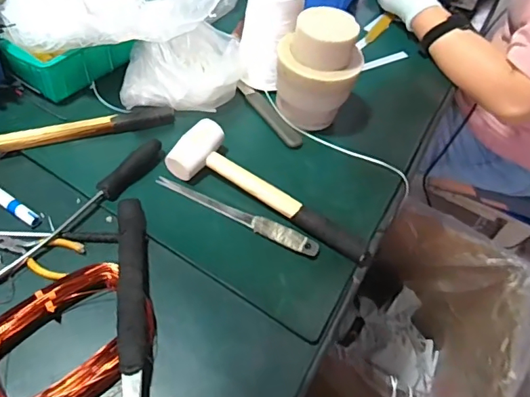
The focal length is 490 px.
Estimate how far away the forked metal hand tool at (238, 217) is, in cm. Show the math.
Opposite edges: (159, 176), (319, 252)
True size parallel to the image plane ≈ 21.2 cm
Apparent size = √((319 - 159)² + (252 - 176)²) = 177 px
Depth = focal length × true size / apparent size = 490 × 21.2 / 177 = 58.7 cm
